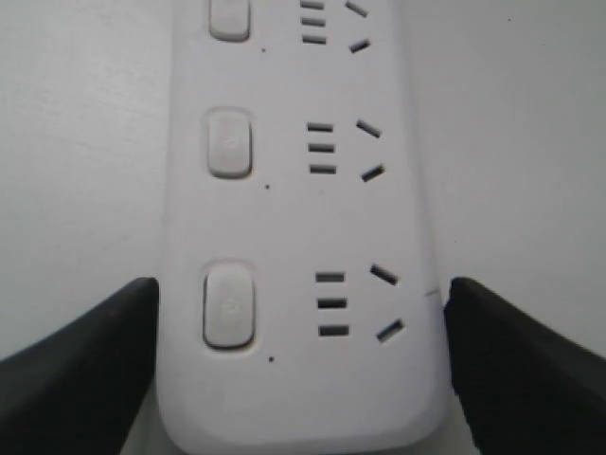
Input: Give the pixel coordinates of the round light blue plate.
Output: No round light blue plate visible
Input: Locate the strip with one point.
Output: <294, 218>
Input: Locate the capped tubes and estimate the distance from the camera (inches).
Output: Capped tubes not visible
